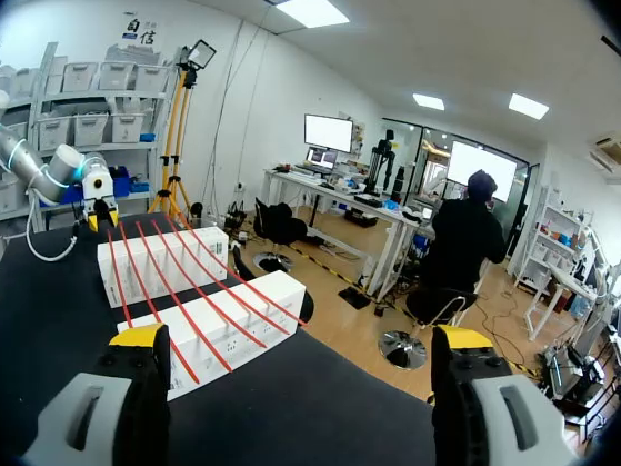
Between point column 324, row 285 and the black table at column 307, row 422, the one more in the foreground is the black table at column 307, row 422.
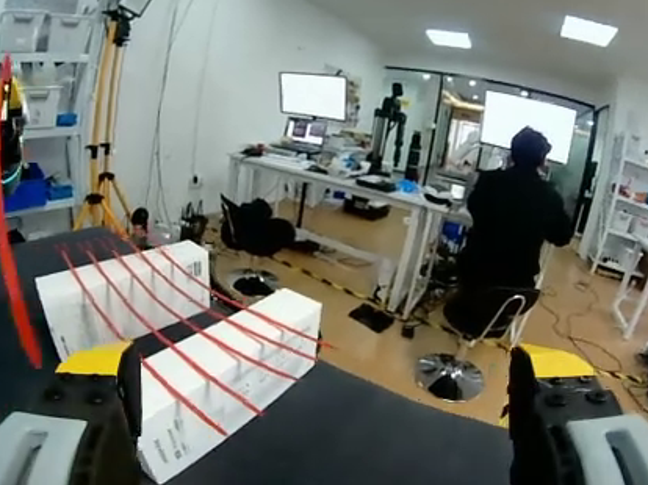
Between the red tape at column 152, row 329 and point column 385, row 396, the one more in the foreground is the red tape at column 152, row 329.
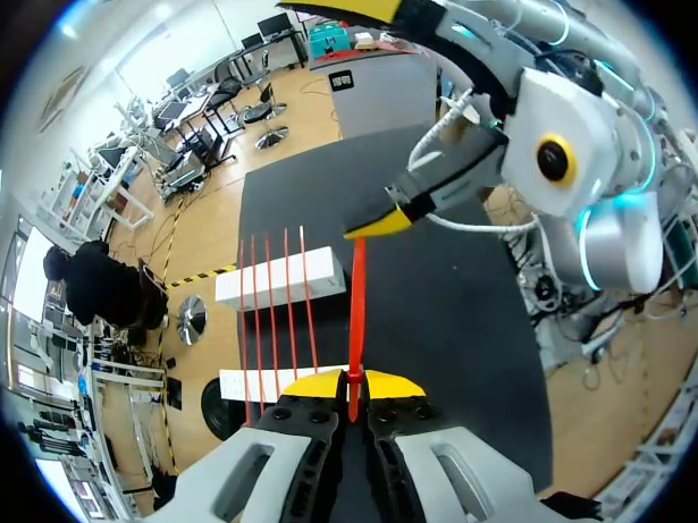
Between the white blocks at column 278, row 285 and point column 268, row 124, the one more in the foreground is the white blocks at column 278, row 285.
